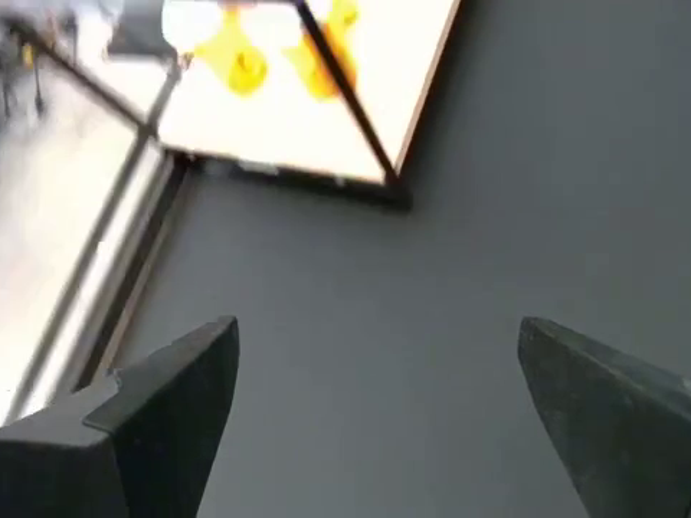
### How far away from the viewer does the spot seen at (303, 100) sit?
322 mm

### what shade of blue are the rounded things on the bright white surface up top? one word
Yellow

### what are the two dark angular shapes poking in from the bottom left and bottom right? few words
the gripper's fingers

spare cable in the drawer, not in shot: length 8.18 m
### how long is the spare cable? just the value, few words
8.18 m

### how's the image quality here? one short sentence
The image is blurry, and the bright areas at the top and left are overexposed.

